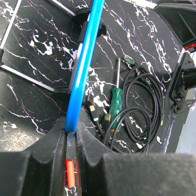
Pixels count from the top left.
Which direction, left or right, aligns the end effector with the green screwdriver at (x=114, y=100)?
right

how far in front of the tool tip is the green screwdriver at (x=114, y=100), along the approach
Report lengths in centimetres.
14.2

